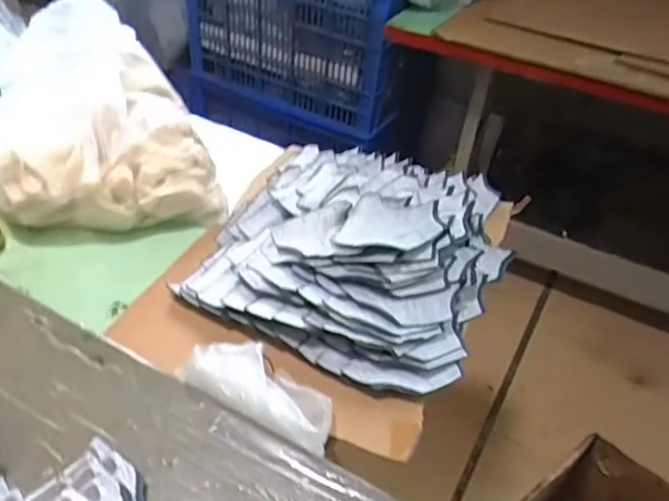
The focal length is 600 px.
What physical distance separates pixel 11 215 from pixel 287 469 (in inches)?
19.67

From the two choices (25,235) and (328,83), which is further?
(328,83)

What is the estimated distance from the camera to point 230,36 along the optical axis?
1.739 metres

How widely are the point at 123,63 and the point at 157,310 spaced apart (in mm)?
428

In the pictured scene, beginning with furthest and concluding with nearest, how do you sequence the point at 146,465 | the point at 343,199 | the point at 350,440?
the point at 343,199
the point at 350,440
the point at 146,465

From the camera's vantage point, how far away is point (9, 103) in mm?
776

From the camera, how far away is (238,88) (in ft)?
6.033

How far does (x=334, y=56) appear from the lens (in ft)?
5.278

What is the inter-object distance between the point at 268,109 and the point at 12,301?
4.274ft

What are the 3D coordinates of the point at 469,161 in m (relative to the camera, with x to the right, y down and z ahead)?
(0.364, -0.238, 1.683)

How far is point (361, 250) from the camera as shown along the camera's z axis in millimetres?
692

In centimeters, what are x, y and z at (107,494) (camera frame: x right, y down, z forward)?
(-18.7, 20.0, 46.8)

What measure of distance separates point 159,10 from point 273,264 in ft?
4.389

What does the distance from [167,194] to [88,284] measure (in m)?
0.155

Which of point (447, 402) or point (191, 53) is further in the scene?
point (191, 53)

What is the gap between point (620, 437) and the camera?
1721mm

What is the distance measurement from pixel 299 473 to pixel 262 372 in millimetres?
101

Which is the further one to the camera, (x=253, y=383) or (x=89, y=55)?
(x=89, y=55)

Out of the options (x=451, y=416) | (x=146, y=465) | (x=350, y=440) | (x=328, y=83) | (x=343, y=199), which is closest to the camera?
(x=146, y=465)

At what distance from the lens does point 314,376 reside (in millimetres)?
643

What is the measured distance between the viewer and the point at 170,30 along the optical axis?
1798mm

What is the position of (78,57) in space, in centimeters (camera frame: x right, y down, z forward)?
(-33.8, -25.3, 79.1)

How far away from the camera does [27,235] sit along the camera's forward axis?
0.802 m
